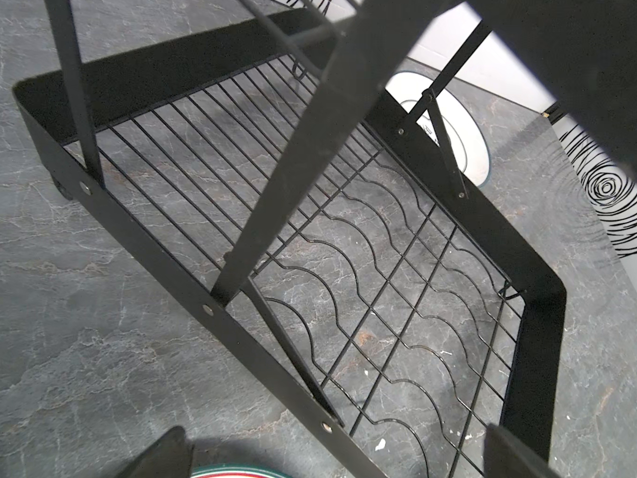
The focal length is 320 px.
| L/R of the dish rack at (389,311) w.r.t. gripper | Right |
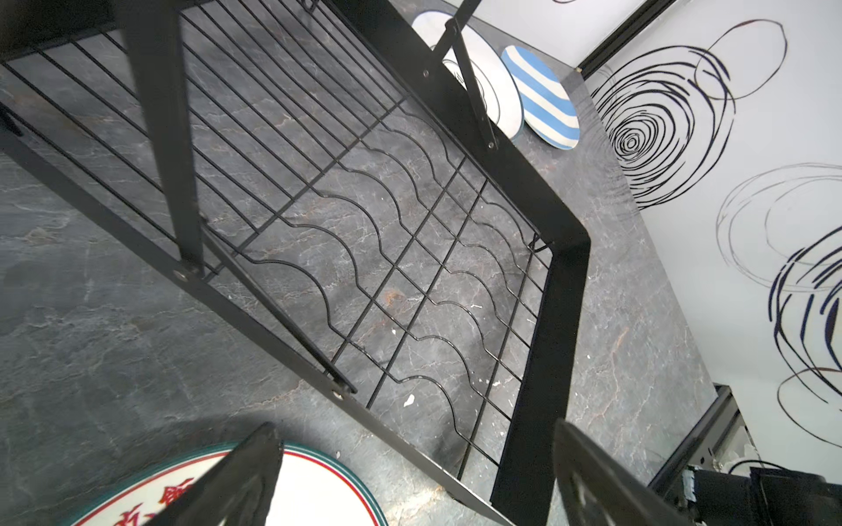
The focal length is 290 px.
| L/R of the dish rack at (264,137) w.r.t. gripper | Left |
